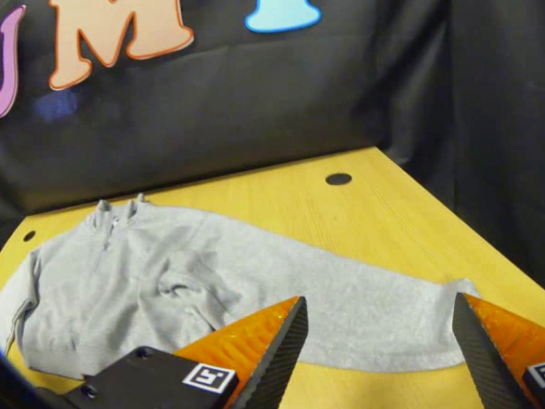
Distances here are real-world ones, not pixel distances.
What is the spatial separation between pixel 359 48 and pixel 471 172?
530mm

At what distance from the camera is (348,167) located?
627 millimetres

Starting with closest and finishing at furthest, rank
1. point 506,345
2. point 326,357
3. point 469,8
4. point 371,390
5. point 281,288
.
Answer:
1. point 506,345
2. point 371,390
3. point 326,357
4. point 281,288
5. point 469,8

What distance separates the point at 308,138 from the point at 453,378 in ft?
2.027

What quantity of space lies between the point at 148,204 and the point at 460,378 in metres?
0.608

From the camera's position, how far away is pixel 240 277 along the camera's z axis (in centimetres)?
39.9

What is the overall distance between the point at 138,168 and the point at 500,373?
0.743m

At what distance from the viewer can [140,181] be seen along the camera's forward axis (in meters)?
0.686

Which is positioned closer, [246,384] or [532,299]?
[246,384]

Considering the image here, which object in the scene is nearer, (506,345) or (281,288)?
(506,345)

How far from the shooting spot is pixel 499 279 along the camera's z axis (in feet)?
0.921

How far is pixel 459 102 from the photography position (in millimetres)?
688

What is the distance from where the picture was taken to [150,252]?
0.423 metres

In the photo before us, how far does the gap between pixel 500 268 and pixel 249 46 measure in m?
0.672

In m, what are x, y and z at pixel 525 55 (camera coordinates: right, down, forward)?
(0.540, -0.386, 0.408)

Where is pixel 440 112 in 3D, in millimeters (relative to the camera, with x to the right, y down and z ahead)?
(469, -303, 718)

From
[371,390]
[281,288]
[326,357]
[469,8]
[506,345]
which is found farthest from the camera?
[469,8]

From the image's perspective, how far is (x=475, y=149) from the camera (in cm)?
68.7

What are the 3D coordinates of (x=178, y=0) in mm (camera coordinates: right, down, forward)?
(-268, -487, 507)

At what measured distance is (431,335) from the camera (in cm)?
25.7

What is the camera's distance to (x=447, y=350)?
22.8 cm

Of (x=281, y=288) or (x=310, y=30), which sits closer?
(x=281, y=288)

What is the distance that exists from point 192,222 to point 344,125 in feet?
1.435
